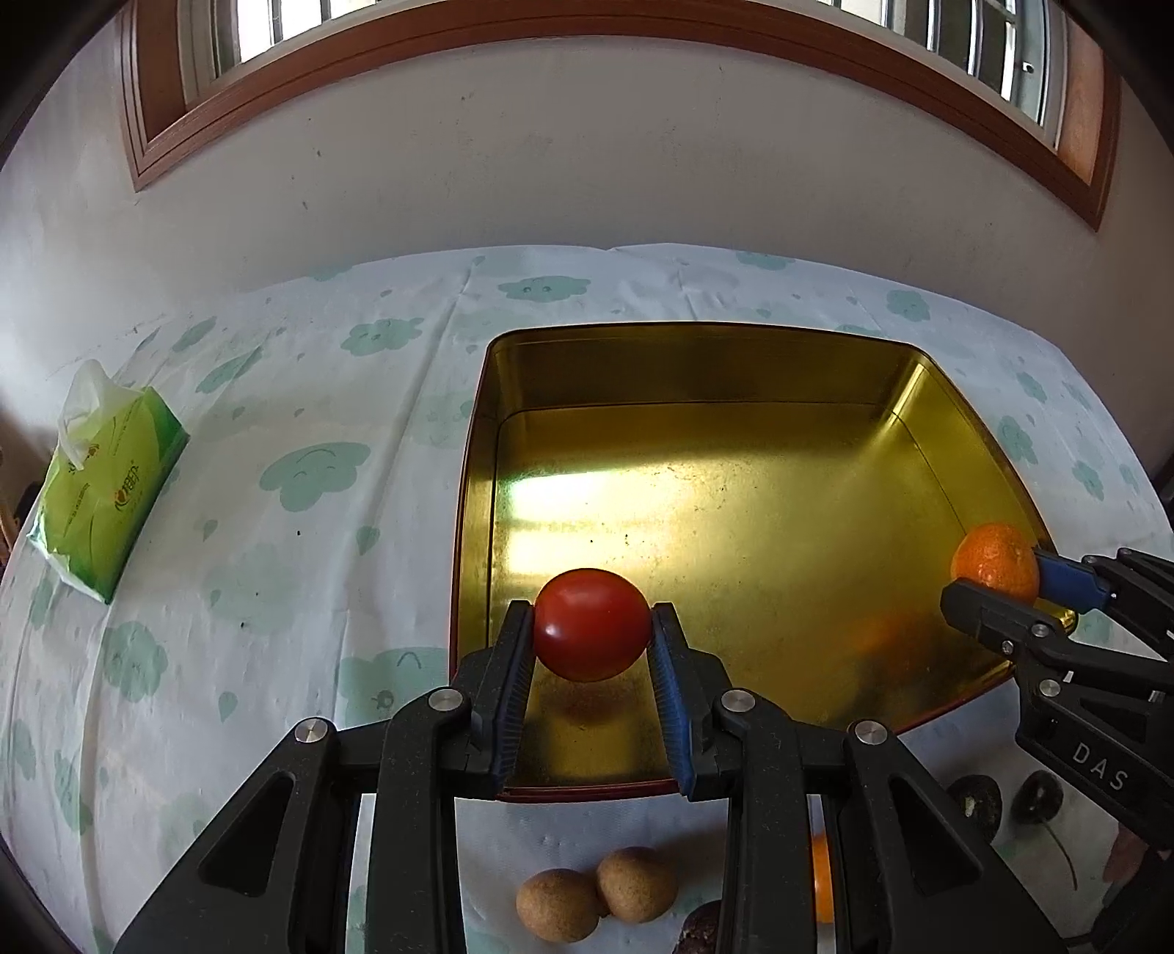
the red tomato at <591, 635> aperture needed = 2.8 cm
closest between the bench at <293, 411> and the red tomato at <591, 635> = The red tomato
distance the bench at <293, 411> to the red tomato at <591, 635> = 24.5 cm
